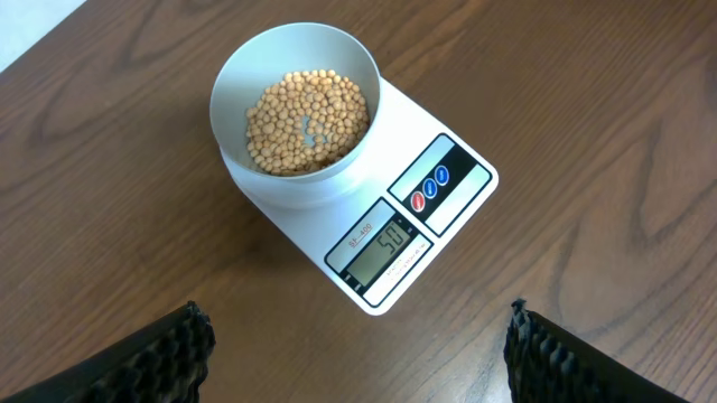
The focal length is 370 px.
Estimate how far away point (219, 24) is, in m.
0.375
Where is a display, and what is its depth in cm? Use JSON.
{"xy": [392, 239], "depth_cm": 28.2}
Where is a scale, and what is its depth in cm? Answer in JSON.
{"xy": [372, 214], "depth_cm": 28.5}
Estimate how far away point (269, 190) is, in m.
0.277
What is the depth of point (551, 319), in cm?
27.3
